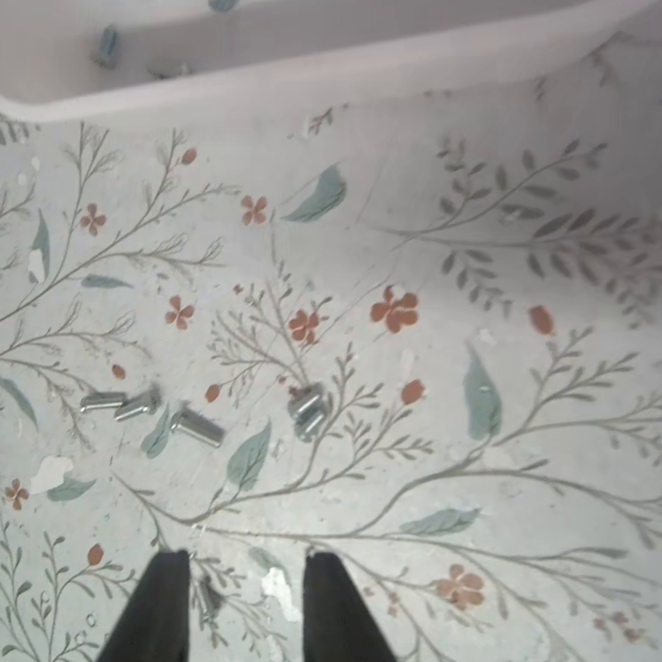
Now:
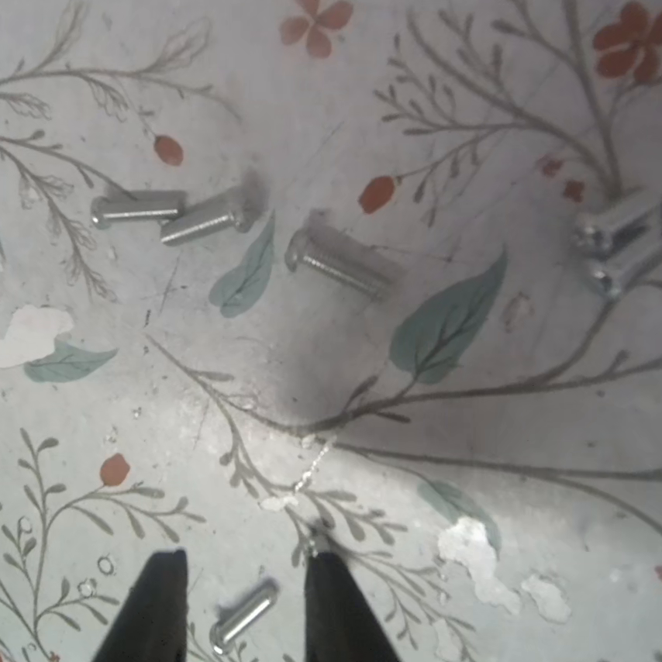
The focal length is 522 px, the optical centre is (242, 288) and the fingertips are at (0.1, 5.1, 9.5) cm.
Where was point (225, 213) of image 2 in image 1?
[144, 404]
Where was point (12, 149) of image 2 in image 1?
[43, 371]
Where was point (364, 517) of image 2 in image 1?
[225, 572]
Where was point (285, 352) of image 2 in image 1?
[178, 477]
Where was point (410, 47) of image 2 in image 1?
[219, 326]
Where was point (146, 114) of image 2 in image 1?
[108, 354]
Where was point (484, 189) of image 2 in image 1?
[256, 390]
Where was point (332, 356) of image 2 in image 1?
[200, 478]
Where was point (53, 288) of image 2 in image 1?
[63, 446]
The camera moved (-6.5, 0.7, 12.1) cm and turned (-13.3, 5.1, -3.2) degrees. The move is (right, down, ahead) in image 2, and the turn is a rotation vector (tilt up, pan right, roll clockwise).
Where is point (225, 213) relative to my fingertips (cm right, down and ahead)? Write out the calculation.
Match in image 1: (144, 404)
Lens distortion: small
Without the rotation = (144, 404) rotated by (13.3, -5.1, 3.2) degrees = (95, 275)
Parallax in x = 95 - 225 = -130 px
Pixels from centre = 95 - 242 = -147 px
Depth = (focal length * move right - pixels from centre * move ahead) / parallax = (522 * (-6.5) - (-147) * 12.1) / (-130) = (-3393 - (-1778.7)) / (-130) = -1614.3 / (-130) = 12.4 cm
Right of the camera ≈ -0.4 cm
Down from the camera ≈ -1.6 cm
Offset = (right, down, depth) - fingertips = (-0.4, -1.6, 12.4) - (0.1, 5.1, 9.5) = (-0.5, -6.7, 2.9) cm
Is that point where the fingertips would close? no
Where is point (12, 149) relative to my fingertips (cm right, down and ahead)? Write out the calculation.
Match in image 1: (43, 371)
Lens distortion: small, but non-square pixels can throw off triangulation
Estimated depth ≈ 14.4 cm
Right of the camera ≈ -6.4 cm
Down from the camera ≈ -3.6 cm
Offset = (right, down, depth) - fingertips = (-6.4, -3.6, 14.4) - (0.1, 5.1, 9.5) = (-6.5, -8.7, 4.9) cm
Is that point where the fingertips would close? no
